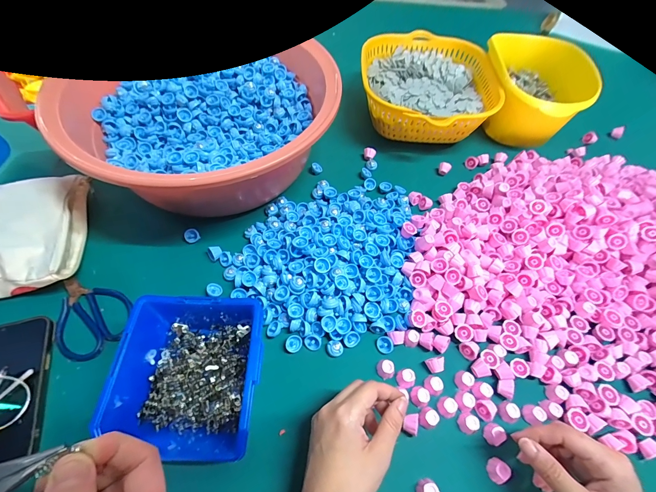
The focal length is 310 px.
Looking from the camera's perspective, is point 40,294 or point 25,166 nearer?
point 40,294

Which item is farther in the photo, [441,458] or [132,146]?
[132,146]

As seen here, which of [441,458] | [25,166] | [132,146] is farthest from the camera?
[25,166]

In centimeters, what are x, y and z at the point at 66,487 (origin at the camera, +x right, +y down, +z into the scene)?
(-12.9, 11.9, 15.4)

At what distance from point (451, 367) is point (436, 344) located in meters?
0.031

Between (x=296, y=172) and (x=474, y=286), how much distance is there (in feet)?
0.983

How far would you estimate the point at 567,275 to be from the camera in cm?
40.6

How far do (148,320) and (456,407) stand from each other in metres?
0.332

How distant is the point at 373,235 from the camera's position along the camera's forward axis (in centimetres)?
41.8

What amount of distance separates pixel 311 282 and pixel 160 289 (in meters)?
0.217

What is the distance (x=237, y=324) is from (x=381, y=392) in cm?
16.5

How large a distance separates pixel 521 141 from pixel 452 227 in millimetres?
246

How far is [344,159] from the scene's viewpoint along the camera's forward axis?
529 millimetres

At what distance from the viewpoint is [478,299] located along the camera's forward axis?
1.261 ft

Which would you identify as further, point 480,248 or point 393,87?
point 393,87

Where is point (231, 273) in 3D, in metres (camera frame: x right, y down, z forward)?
(-0.124, 0.036, 0.402)

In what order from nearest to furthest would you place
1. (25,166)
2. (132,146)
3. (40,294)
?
(40,294)
(132,146)
(25,166)

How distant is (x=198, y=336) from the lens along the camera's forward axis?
13.41 inches

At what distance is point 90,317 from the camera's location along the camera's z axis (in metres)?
0.369

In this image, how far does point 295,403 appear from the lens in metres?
0.337

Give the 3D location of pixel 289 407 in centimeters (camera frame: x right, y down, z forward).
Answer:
(-4.1, 17.3, 33.3)

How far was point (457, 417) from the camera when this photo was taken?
335 mm

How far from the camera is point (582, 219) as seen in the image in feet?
1.388
